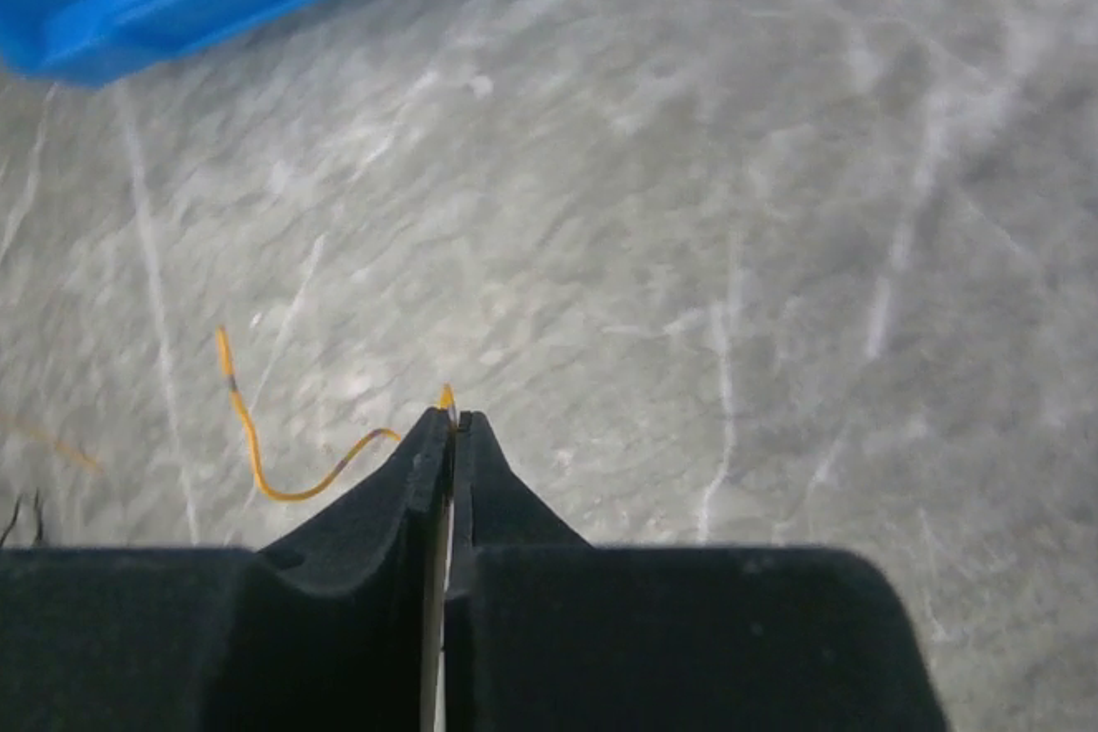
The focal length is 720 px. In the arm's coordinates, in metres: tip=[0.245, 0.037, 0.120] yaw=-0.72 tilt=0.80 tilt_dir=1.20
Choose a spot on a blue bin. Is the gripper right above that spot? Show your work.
Blue bin: at (88, 7)
Going straight down, the gripper lands at: (572, 345)
Error right in the image ≈ -0.147 m
Error up in the image ≈ 0.113 m
Image right, in the arm's axes = (cos(yaw), sin(yaw)) = (cos(-0.72), sin(-0.72)) = (0.752, -0.659)
Image up, in the arm's axes = (-sin(yaw), cos(yaw)) = (0.659, 0.752)
Move = error right × image right + error up × image up = -0.147 × (0.752, -0.659) + 0.113 × (0.659, 0.752) = (-0.036, 0.182) m
Goal = tip + move = (0.245, 0.037) + (-0.036, 0.182) = (0.209, 0.219) m
Distance to move = √((-0.036)² + 0.182²) = 0.186 m
Lined up (within 0.02 m)? 0.186 ≥ 0.02, so no
